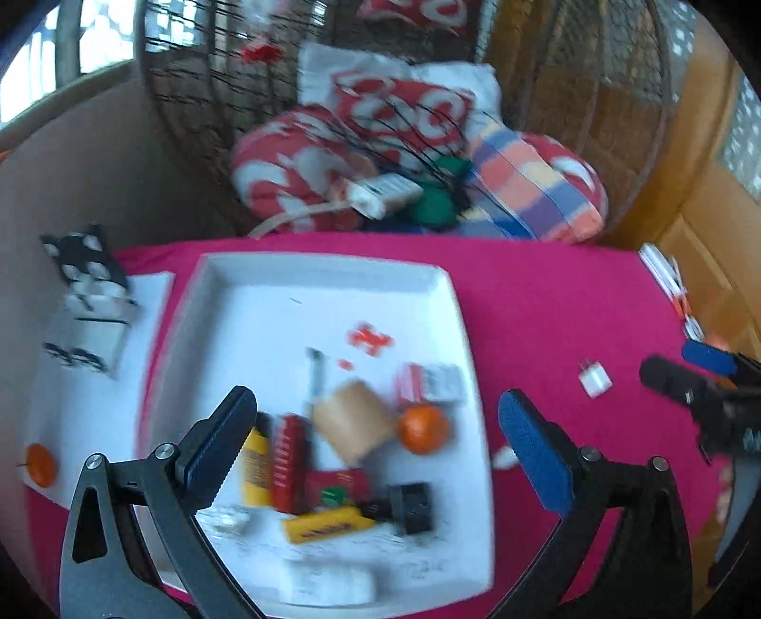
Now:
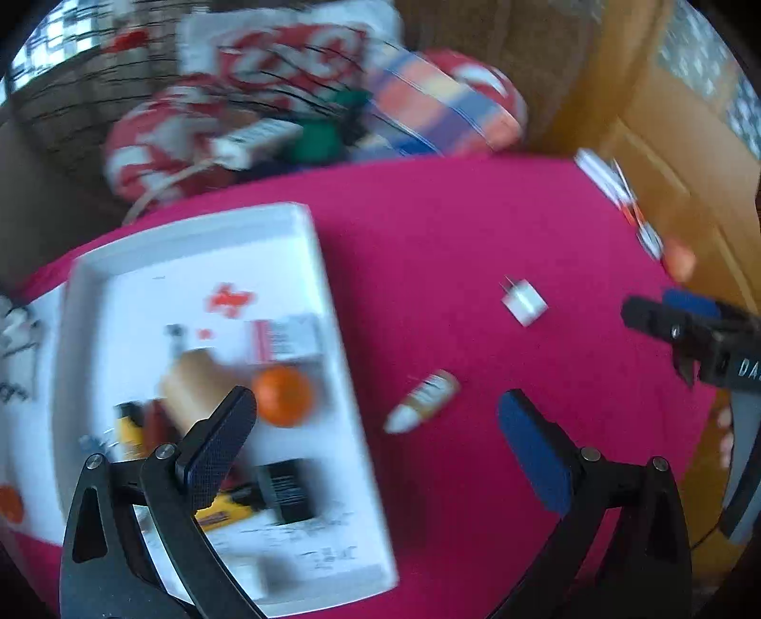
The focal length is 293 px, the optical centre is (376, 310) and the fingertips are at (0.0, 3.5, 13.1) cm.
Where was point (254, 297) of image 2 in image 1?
[392, 341]
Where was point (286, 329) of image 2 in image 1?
[434, 375]
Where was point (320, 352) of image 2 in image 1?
[459, 398]
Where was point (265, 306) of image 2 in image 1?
[401, 351]
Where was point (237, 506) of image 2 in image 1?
[362, 518]
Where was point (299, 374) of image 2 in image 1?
[441, 413]
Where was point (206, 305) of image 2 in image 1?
[348, 338]
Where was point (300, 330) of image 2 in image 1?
[445, 378]
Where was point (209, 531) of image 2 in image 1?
[324, 539]
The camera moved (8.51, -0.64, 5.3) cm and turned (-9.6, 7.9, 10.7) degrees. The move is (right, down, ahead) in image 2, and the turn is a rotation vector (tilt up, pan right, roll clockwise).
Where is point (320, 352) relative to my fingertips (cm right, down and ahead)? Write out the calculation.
In image 1: (459, 398)
Lens distortion: small
Without the rotation = (459, 398) rotated by (9.6, -7.9, -10.7) degrees = (424, 333)
Disparity in x = 424 - 320 = 104 px
Pixels from centre = 424 - 376 = 48 px
Depth = (focal length × move right - pixels from centre × move ahead) / disparity = (293 × 8.51 - 48 × 5.3) / 104 = (2493.43 - 254.4) / 104 = 2239.03 / 104 = 21.5 cm
Right of the camera = (x - centre x) × depth / focal length = (320 - 376) × 21.5 / 293 = -4.1 cm
Down from the camera = (y - centre y) × depth / focal length = (352 - 310) × 21.5 / 293 = 3.1 cm
From the fingertips = (right, down, depth) - fingertips = (-4.1, 3.1, 21.5) - (0.0, 3.5, 13.1) = (-4.1, -0.4, 8.4) cm
Between the fingers? no
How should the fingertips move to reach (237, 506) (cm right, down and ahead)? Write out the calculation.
In image 1: (362, 518)
Lens distortion: too large to triangulate
Depth by eye ≈ 15.0 cm
Right of the camera ≈ -9.5 cm
Down from the camera ≈ 13.3 cm
From the fingertips = (right, down, depth) - fingertips = (-9.5, 13.3, 15.0) - (0.0, 3.5, 13.1) = (-9.5, 9.8, 1.9) cm
Between the fingers? no
